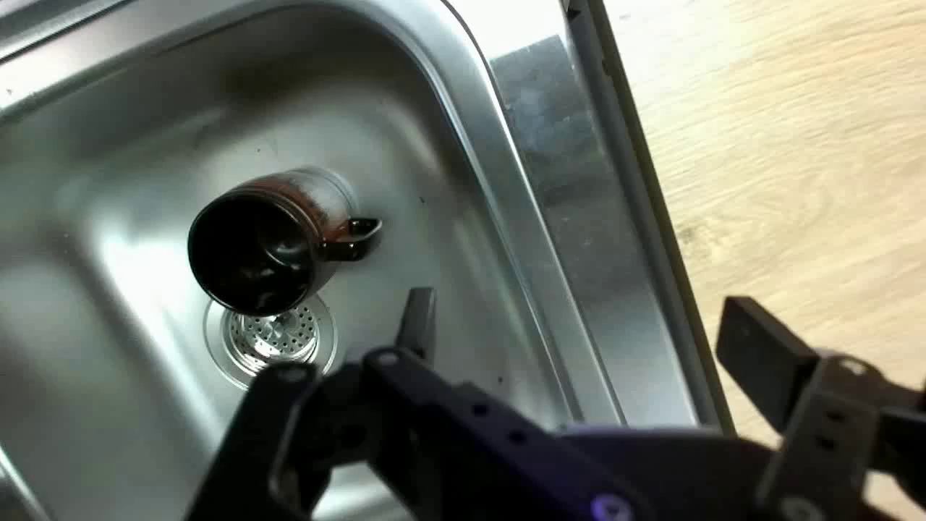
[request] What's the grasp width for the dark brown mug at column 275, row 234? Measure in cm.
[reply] about 8.8 centimeters
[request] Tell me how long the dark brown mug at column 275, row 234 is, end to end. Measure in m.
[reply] about 0.140 meters
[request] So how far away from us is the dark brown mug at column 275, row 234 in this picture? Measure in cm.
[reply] about 45.0 centimeters
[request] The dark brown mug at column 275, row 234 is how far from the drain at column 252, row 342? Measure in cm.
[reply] about 10.7 centimeters
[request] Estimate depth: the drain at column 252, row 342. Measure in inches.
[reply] about 19.0 inches
